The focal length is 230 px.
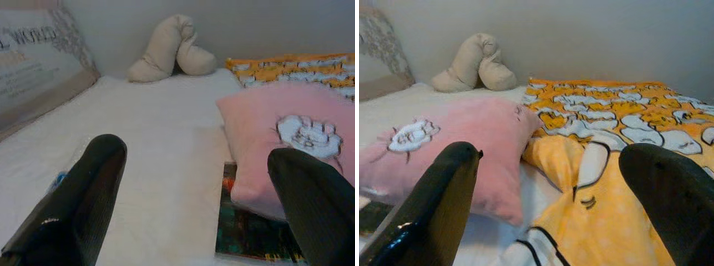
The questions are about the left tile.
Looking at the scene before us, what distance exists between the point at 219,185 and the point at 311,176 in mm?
351

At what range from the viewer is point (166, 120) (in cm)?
71.6

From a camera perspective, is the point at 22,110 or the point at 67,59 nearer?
the point at 22,110

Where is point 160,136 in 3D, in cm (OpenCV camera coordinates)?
(-5.2, 0.3, 62.6)

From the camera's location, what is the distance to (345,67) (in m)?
0.979

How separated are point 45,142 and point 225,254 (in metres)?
0.606

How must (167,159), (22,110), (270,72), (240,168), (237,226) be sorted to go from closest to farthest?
1. (240,168)
2. (237,226)
3. (167,159)
4. (22,110)
5. (270,72)

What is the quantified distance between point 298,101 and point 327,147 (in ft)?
0.367

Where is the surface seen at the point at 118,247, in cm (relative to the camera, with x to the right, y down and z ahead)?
(-8.7, 16.3, 32.9)

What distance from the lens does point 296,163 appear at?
0.085m

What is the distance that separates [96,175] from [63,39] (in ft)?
4.216

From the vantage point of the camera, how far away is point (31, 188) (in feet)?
1.547

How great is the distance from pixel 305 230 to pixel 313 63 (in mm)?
1245

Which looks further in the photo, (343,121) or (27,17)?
(27,17)

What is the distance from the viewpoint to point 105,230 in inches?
3.28

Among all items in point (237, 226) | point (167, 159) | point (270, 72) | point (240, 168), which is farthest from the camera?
point (270, 72)

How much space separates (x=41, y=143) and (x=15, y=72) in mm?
354

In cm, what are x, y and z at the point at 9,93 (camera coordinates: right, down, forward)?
(-59.2, -14.7, 79.4)

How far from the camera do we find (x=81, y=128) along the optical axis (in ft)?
2.417

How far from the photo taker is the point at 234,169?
0.445 m

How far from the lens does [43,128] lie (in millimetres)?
775

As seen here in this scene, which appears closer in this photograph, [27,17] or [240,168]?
[240,168]

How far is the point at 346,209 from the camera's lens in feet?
0.205
